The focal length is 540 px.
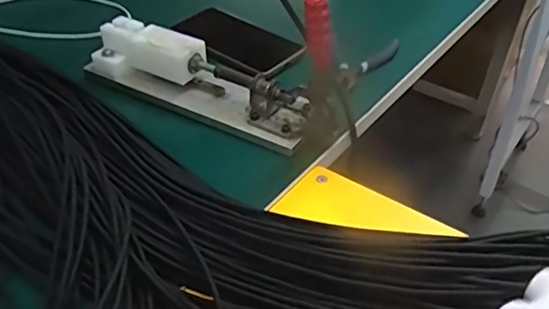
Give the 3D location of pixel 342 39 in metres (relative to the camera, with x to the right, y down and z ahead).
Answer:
(0.204, -0.339, 1.628)

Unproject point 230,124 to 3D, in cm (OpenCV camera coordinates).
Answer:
(-4.3, -2.8, 53.2)

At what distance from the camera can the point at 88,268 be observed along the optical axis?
0.379 m

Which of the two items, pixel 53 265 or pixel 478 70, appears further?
pixel 478 70

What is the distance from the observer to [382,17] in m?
1.581

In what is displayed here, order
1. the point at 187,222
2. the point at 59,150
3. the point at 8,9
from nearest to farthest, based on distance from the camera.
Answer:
the point at 187,222 < the point at 59,150 < the point at 8,9

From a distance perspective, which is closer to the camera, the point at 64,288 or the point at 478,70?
the point at 64,288

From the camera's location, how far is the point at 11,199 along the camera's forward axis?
44.2 centimetres

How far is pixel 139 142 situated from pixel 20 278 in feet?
0.509

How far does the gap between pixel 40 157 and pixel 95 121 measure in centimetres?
6.3

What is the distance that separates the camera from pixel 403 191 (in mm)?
1880

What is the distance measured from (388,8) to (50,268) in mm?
1374

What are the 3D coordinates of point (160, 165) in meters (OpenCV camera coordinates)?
(-0.097, 0.010, 0.465)

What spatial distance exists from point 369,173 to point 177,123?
54.37 inches

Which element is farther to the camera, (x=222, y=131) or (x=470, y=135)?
(x=470, y=135)

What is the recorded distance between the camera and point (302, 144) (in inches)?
19.98

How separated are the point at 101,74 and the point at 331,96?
0.845 ft

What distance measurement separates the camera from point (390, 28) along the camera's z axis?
5.193 ft

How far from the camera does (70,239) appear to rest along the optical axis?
1.274ft

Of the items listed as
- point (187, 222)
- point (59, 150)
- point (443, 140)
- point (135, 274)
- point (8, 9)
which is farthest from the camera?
point (443, 140)

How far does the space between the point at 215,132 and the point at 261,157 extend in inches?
2.39

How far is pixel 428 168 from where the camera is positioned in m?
1.838

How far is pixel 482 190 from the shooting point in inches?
56.36
